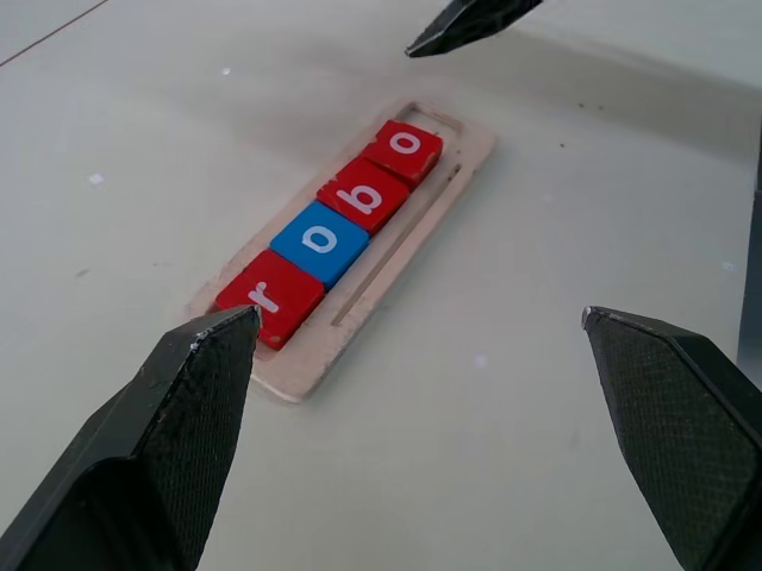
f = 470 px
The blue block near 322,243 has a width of 3.2cm.
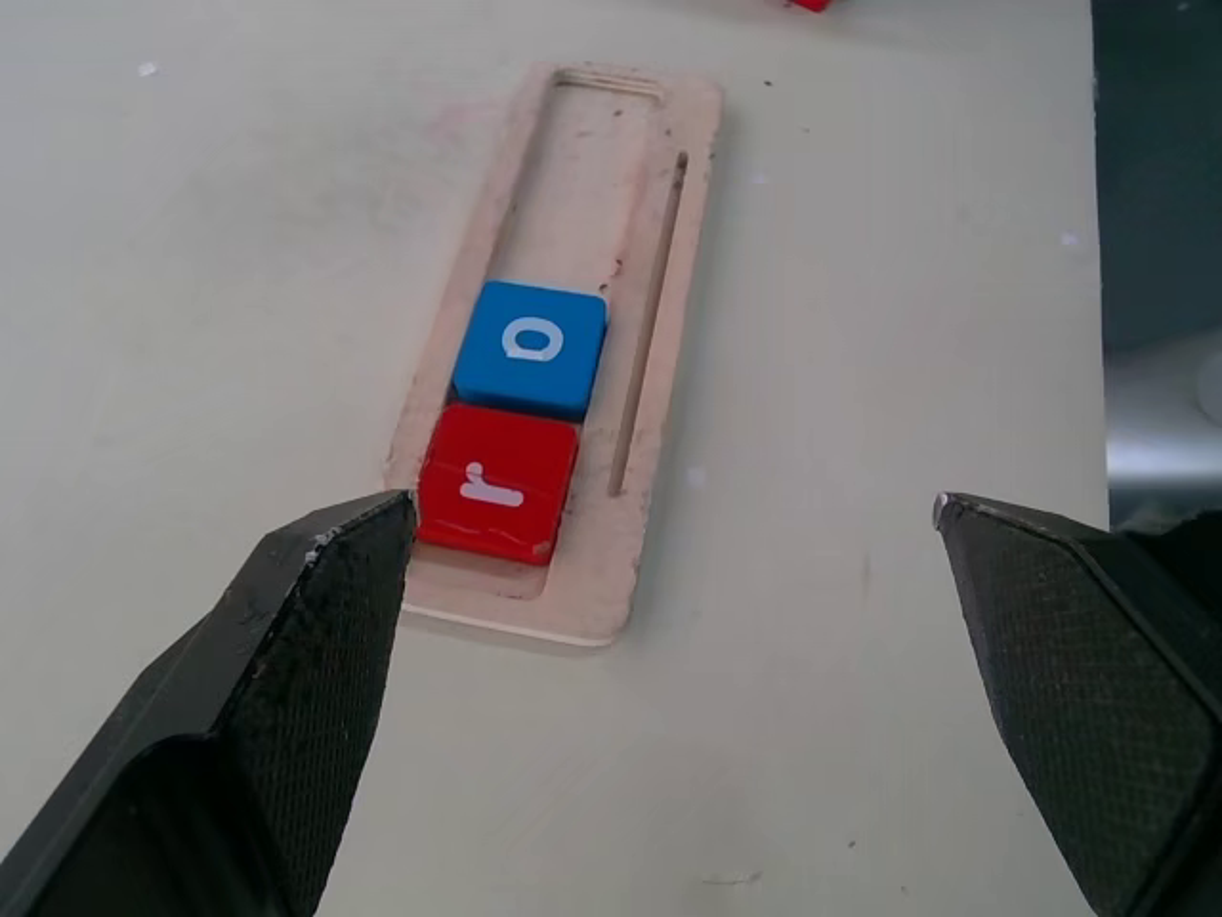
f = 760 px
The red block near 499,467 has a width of 3.2cm.
